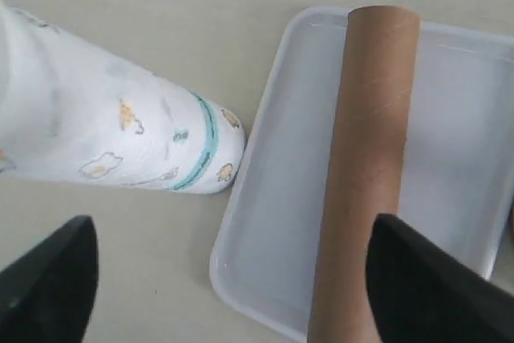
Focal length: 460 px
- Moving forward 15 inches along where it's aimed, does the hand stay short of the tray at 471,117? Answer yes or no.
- No
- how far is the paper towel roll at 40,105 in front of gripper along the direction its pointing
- 89 millimeters
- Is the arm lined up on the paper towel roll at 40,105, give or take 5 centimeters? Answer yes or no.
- No
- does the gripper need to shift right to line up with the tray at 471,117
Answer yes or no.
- Yes
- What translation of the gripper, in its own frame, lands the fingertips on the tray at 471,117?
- Right: 175 millimeters, down: 40 millimeters and forward: 214 millimeters
